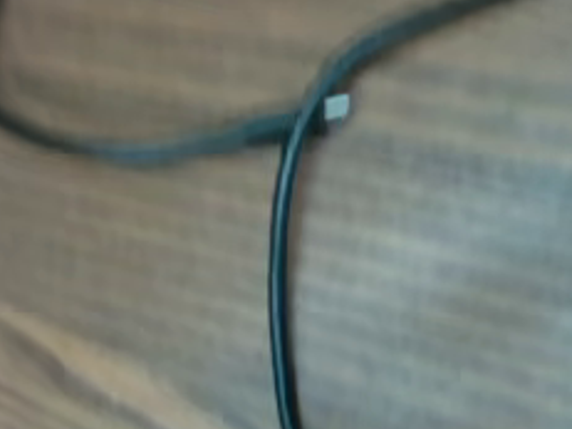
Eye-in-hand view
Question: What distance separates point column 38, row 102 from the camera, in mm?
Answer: Around 253 millimetres.

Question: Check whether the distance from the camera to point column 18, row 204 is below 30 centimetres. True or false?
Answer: true

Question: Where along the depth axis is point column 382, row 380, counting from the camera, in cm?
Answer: Estimated at 21.0 centimetres.

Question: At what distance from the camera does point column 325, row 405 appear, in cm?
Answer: Depth: 21.3 centimetres.

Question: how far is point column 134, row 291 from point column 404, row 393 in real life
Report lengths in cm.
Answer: About 8.2 centimetres.

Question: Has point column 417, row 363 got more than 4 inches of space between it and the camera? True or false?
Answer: true

